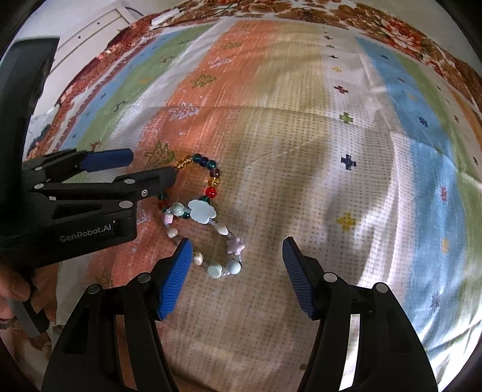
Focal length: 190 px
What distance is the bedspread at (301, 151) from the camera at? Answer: 15.7 cm
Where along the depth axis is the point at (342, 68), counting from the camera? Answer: 20.2 cm
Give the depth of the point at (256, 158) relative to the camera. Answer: 16.2 cm
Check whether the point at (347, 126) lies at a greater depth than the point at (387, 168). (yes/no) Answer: Yes
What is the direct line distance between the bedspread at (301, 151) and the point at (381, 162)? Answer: 8.2 cm
